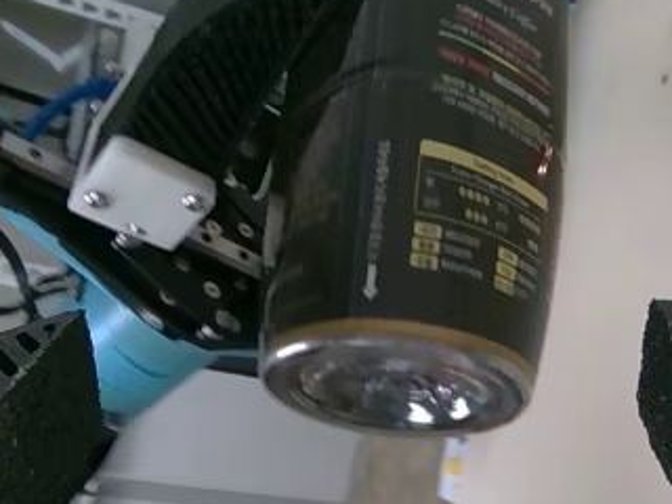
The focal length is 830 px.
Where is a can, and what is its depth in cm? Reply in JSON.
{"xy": [423, 131], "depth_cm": 17.8}
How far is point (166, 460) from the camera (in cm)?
258.2
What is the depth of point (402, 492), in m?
2.62
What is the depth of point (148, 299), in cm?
27.7
